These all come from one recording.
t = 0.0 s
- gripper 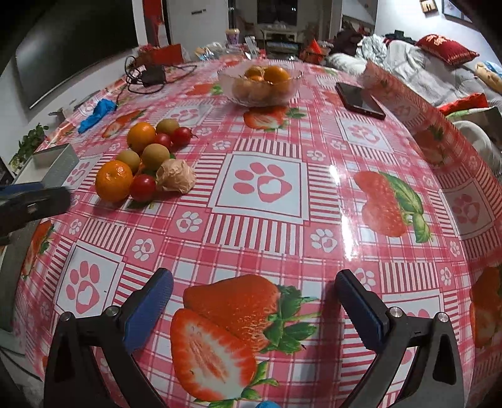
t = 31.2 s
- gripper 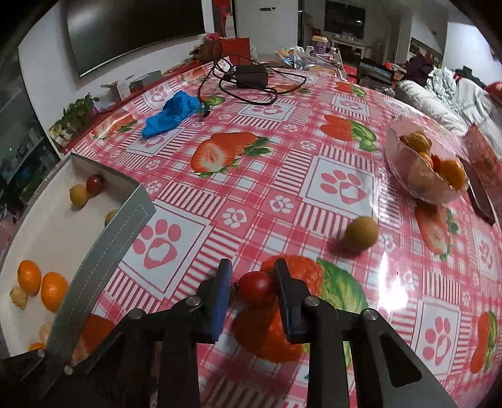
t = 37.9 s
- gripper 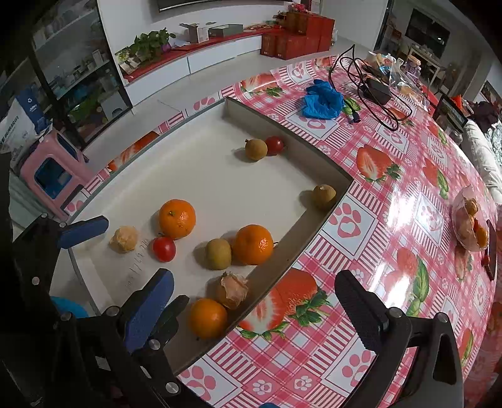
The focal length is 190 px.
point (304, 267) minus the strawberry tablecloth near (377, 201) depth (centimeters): -3.5
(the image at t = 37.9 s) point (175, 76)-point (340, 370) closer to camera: point (340, 370)
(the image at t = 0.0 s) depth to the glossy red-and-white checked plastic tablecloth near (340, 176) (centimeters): 16.4
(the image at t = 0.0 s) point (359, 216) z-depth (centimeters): 13.9
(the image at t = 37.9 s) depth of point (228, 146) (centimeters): 24.2
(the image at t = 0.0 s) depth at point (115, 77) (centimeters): 151.8
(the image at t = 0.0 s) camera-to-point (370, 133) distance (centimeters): 21.8
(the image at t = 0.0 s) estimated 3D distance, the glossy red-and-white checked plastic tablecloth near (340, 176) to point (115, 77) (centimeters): 285.0
